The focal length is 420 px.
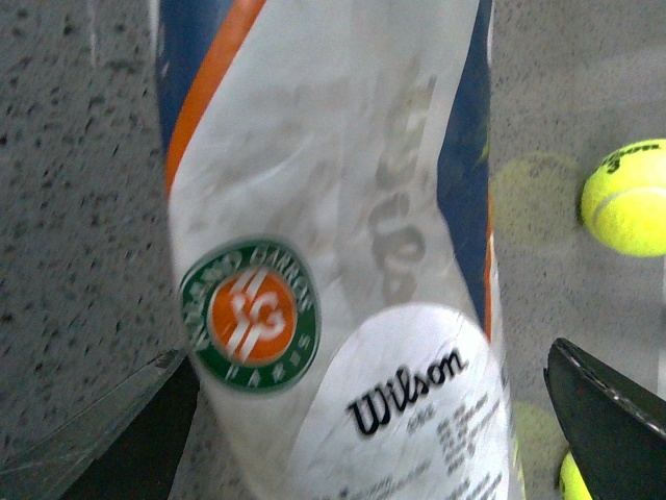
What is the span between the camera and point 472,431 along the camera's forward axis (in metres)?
0.09

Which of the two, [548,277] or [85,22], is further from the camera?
[548,277]

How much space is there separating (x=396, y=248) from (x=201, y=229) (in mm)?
39

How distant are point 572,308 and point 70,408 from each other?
27.2cm

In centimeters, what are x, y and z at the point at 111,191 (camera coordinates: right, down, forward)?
(-5.5, -1.6, 10.2)

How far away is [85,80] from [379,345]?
0.300ft

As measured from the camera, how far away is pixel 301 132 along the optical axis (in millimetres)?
72

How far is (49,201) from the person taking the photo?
0.10m

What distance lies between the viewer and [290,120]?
0.231ft

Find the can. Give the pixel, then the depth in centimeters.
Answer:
[343,261], 7.9 centimeters

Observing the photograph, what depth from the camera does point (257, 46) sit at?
0.07 m

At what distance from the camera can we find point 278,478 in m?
0.08

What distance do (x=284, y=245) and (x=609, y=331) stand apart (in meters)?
0.32

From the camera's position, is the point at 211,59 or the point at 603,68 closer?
the point at 211,59

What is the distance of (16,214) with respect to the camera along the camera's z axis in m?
0.09

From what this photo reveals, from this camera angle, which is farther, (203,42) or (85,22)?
(85,22)

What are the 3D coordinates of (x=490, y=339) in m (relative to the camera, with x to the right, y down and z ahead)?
(0.039, 0.021, 0.103)

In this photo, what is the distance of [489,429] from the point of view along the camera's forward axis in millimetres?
96
